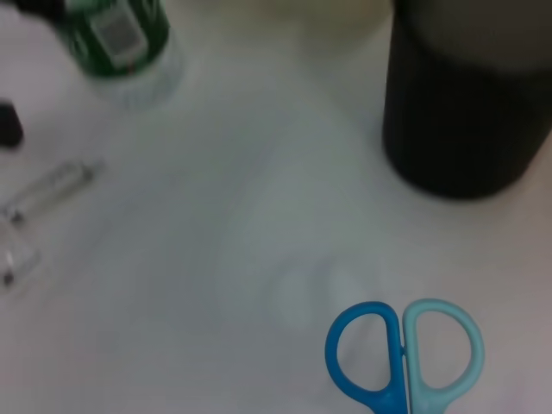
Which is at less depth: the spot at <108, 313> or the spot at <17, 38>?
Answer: spot at <108, 313>
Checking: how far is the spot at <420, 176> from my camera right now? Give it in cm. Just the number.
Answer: 25.8
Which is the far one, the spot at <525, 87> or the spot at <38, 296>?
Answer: spot at <38, 296>
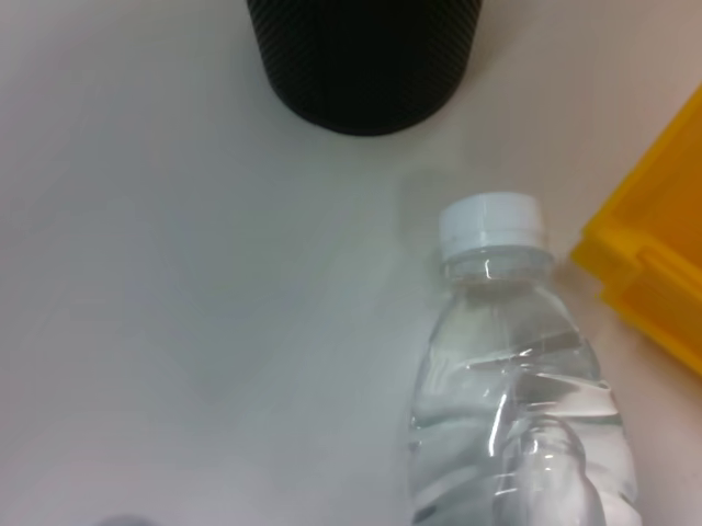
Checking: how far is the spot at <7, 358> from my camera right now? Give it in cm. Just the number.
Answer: 21.9
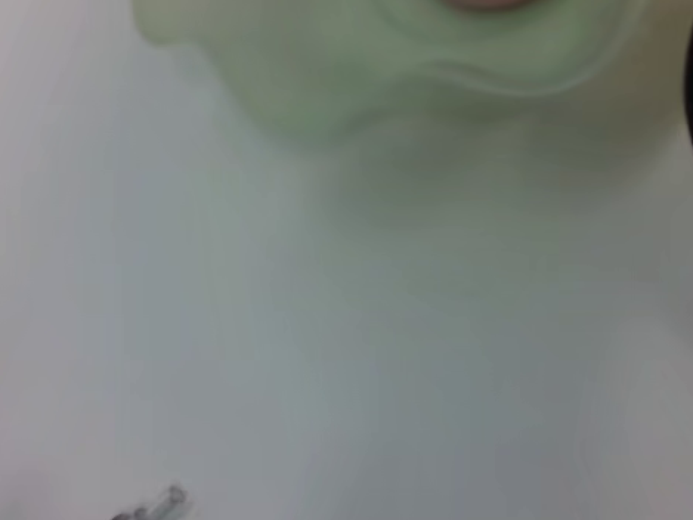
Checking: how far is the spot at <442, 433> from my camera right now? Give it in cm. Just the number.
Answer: 23.3
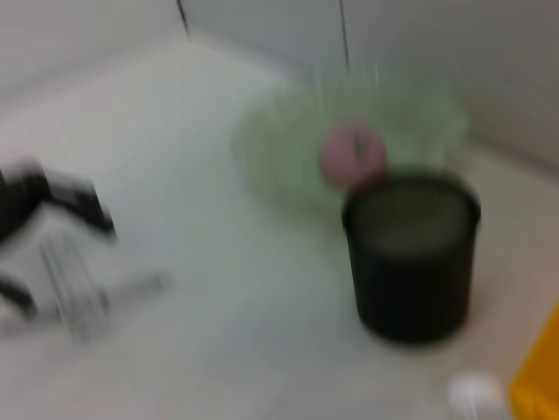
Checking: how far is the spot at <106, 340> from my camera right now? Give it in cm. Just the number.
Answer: 40.9
